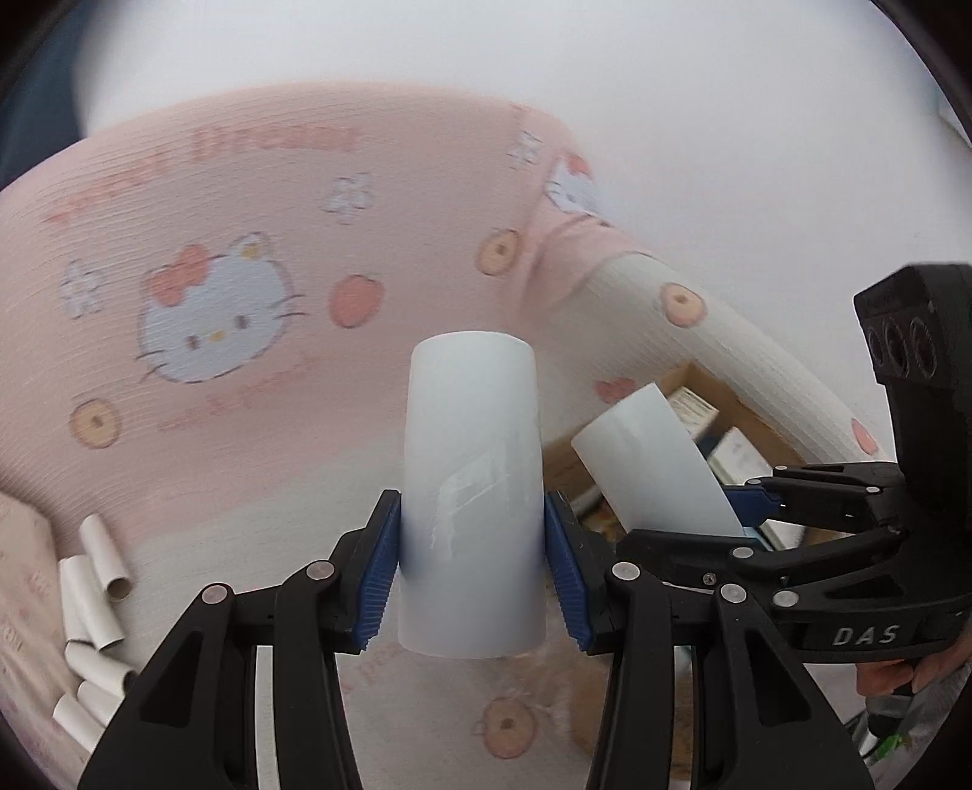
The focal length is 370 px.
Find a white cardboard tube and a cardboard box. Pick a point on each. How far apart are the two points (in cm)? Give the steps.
White cardboard tube: at (470, 487), depth ≈ 10.5 cm
Cardboard box: at (694, 388), depth ≈ 36.6 cm
Gap in the image plane ≈ 24.2 cm
Depth gap = 36.6 − 10.5 = 26.1 cm
Total distance = √(gap in the image plane² + depth gap²) = √(24.2² + 26.1²) = 35.6 cm
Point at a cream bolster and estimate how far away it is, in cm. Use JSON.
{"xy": [715, 353], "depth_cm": 35.8}
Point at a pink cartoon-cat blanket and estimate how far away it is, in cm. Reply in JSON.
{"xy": [243, 242], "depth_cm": 29.9}
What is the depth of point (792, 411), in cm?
28.8
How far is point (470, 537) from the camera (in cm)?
10.0
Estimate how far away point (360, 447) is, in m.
0.456
